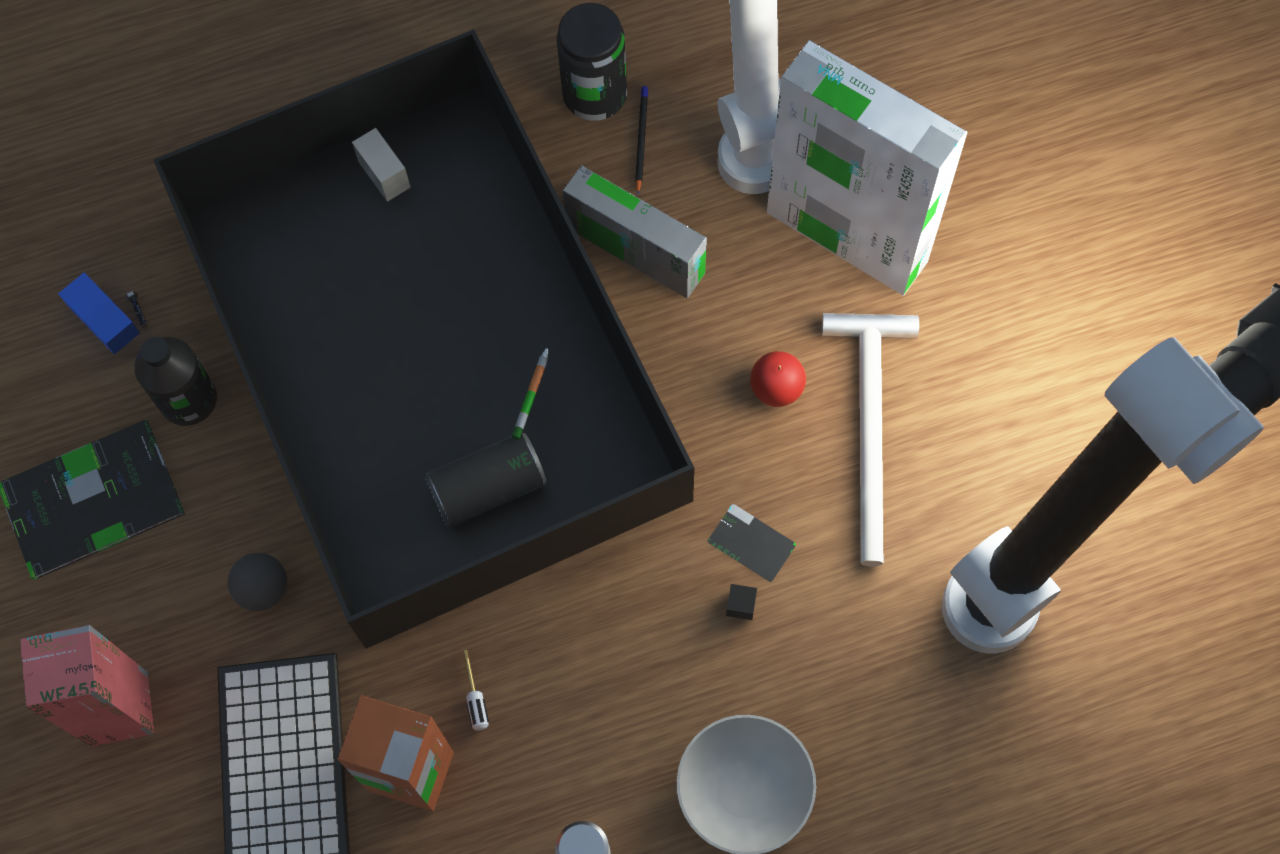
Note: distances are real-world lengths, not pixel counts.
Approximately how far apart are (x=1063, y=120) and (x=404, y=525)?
0.933 metres

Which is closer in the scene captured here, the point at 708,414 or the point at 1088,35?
the point at 708,414

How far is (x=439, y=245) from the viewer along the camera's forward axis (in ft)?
7.220

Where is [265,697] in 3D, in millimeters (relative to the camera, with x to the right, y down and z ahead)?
(-406, 293, 2003)

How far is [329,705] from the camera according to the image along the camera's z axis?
6.558ft

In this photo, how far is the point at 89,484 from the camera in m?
2.098

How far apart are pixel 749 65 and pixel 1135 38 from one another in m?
0.572

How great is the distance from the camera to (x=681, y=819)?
77.47 inches

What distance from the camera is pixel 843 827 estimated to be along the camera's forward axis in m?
1.962

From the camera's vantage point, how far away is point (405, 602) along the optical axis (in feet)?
6.399

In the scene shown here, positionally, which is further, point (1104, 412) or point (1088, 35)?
point (1088, 35)

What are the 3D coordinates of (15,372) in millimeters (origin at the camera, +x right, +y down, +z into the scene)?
(-729, -64, 2157)

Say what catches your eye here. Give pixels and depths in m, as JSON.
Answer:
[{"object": "box", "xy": [635, 231], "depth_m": 2.097}]

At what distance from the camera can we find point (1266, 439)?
6.899 ft

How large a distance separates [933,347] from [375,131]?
2.320 feet

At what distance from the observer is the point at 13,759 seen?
200.2cm

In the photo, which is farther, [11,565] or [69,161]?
[69,161]

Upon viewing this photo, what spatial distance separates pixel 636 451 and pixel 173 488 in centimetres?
52.7
